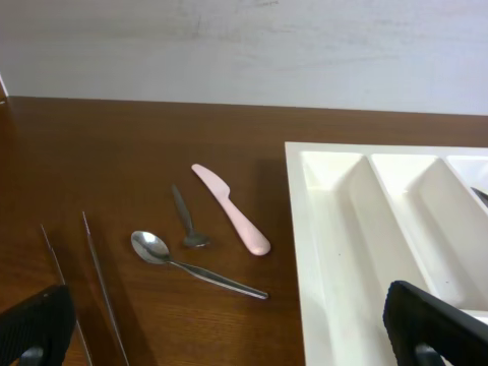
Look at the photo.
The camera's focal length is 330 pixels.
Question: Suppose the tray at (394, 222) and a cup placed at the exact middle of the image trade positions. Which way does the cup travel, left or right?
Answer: right

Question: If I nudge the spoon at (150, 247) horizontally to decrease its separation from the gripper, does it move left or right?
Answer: right

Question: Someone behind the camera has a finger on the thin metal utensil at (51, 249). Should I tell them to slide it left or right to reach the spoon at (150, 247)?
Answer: right

